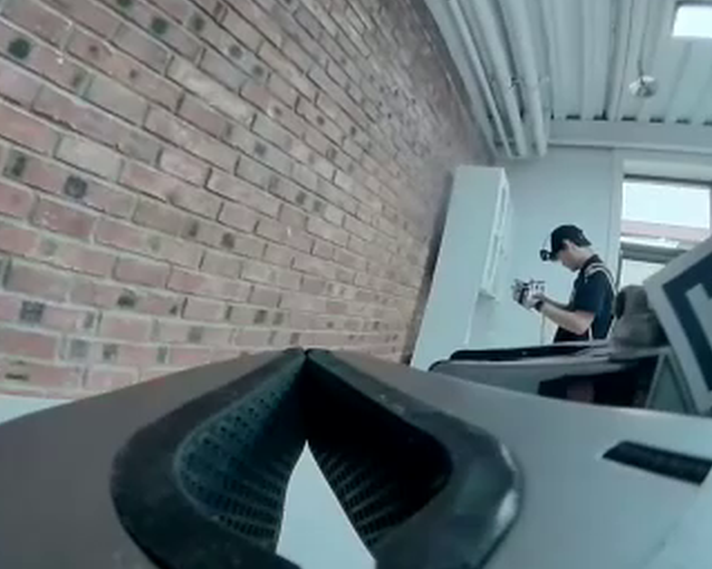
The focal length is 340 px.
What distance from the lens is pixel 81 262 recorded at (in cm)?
48.2

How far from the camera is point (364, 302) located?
54.41 inches

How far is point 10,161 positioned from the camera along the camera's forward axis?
33.0 centimetres

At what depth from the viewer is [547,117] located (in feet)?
8.420

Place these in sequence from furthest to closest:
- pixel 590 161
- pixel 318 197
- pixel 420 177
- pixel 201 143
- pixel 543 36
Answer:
pixel 590 161 → pixel 543 36 → pixel 420 177 → pixel 318 197 → pixel 201 143

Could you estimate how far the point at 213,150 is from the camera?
2.088 feet

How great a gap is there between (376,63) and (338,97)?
0.284 meters

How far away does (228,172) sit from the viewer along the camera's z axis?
2.255ft

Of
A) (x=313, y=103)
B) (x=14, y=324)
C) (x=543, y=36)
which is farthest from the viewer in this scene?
(x=543, y=36)

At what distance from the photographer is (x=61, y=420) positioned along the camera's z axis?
6.4 centimetres

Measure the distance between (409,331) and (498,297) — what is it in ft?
3.225

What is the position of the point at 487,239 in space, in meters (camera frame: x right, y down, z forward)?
(0.675, -0.206, 1.711)

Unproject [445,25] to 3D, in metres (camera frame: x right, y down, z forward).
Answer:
(0.538, -1.335, 1.456)

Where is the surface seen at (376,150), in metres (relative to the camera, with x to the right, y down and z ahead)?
(0.085, -0.488, 1.186)

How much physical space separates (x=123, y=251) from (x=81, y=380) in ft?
0.898

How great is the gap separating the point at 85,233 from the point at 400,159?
1.201 m

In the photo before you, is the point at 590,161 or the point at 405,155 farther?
the point at 590,161

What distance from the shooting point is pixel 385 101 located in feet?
3.807

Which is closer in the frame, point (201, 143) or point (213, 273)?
point (201, 143)

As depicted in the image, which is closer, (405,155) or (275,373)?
(275,373)

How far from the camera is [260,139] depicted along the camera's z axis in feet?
2.399

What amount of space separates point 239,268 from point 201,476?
0.772m

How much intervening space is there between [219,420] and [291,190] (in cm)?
85.7
